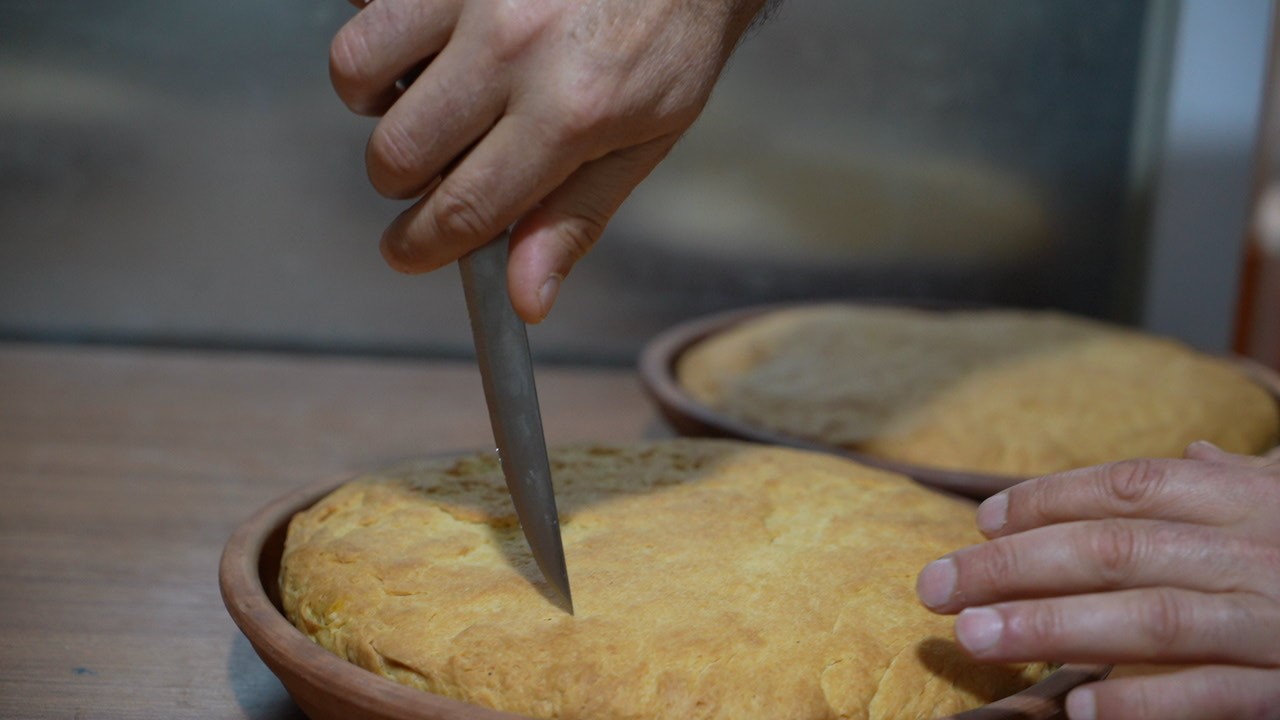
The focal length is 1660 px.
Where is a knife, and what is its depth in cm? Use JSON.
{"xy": [515, 409], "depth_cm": 56.6}
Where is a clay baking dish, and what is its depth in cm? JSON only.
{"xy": [391, 700], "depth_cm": 49.9}
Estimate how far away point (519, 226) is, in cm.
55.5
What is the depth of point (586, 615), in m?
0.546
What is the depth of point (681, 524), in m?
0.611
